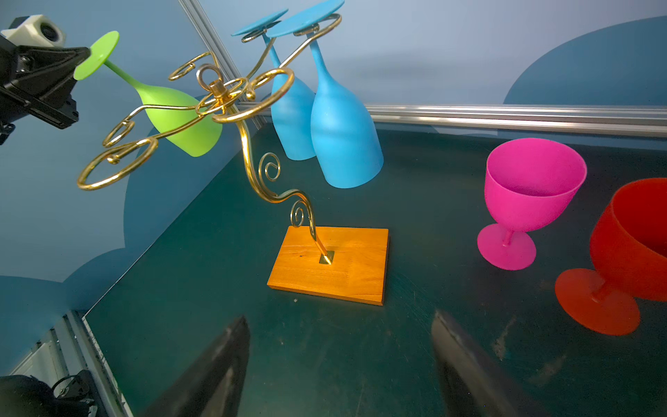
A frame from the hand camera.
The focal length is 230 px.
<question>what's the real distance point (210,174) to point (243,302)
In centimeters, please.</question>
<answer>52</answer>
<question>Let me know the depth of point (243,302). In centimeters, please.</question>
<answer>46</answer>
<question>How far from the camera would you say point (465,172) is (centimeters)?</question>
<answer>47</answer>
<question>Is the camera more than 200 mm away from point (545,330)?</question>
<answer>Yes.</answer>
